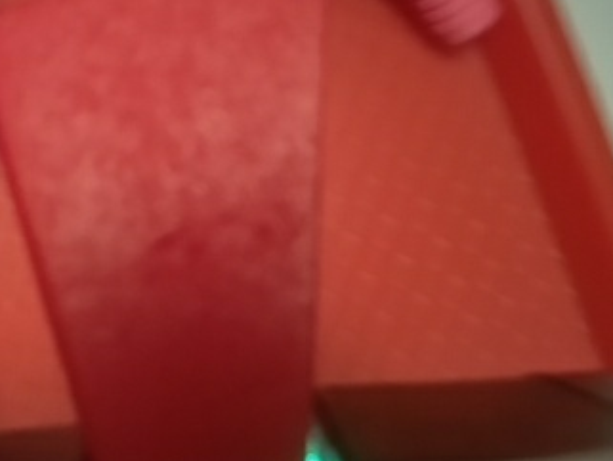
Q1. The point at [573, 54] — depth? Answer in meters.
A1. 0.173 m

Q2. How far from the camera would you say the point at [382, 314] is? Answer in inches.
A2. 6.9 in

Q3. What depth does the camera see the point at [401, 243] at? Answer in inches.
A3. 7.0 in

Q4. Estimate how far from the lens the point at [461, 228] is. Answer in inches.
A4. 7.2 in

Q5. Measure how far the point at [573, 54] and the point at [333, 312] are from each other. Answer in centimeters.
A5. 9.2 cm

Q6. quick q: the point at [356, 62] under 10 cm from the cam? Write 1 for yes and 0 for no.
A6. 0

